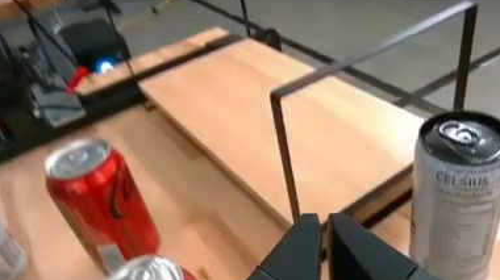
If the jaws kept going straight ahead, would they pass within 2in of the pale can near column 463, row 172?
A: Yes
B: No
B: No
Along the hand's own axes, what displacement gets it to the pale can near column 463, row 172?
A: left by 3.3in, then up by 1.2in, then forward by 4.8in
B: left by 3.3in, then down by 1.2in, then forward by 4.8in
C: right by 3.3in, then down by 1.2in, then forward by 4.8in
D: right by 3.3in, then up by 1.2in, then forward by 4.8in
C: right by 3.3in, then down by 1.2in, then forward by 4.8in
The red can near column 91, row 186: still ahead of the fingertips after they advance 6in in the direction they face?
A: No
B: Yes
B: Yes
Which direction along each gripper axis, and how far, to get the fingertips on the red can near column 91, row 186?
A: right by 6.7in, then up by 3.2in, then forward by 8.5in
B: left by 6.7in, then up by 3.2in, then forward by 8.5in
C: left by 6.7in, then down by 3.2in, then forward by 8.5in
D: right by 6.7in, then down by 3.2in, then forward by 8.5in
C: left by 6.7in, then down by 3.2in, then forward by 8.5in
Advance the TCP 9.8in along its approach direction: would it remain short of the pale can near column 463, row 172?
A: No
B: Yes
A: No
